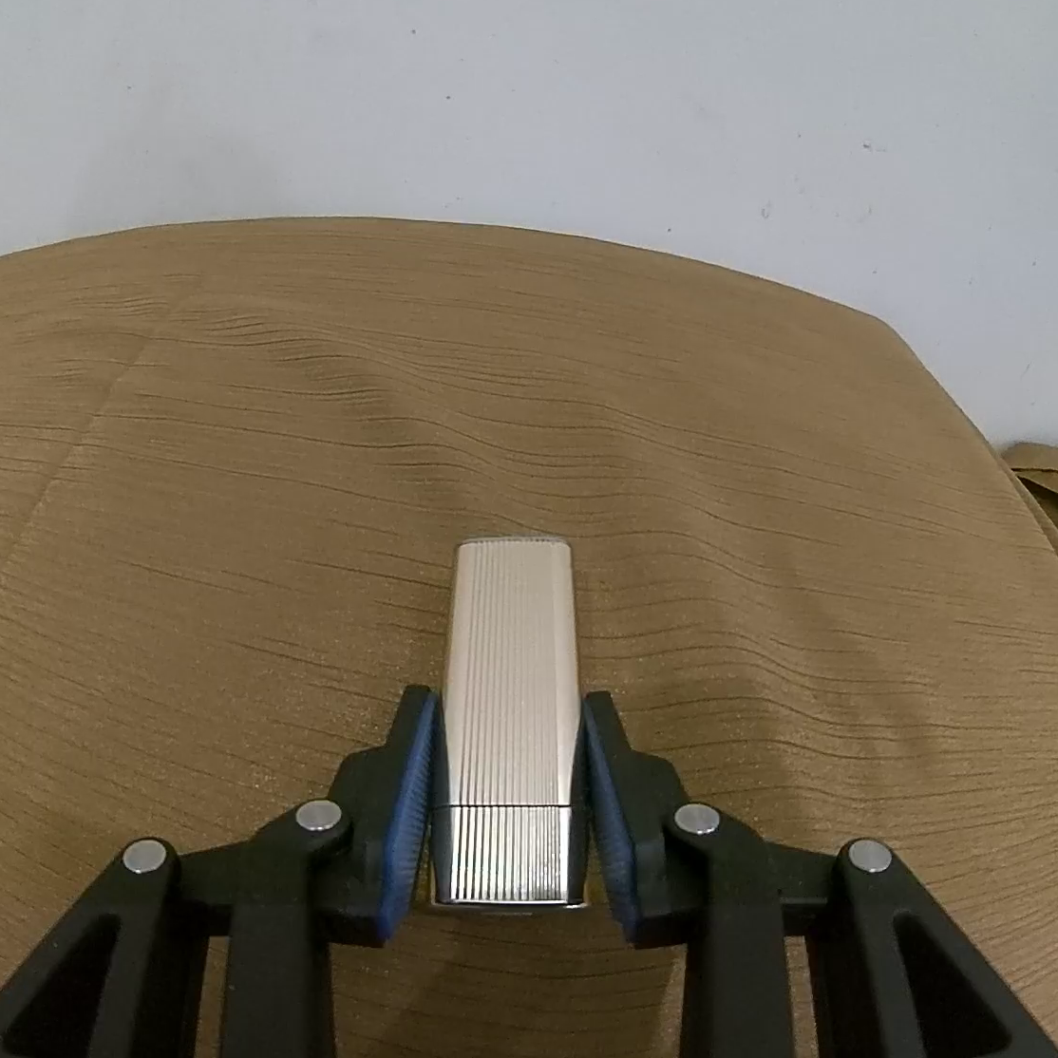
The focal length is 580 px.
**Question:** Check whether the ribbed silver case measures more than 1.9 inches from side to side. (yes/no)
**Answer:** No

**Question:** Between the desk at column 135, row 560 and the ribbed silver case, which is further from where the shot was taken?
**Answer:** desk

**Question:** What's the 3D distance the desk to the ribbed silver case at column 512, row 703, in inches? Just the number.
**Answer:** 5.2

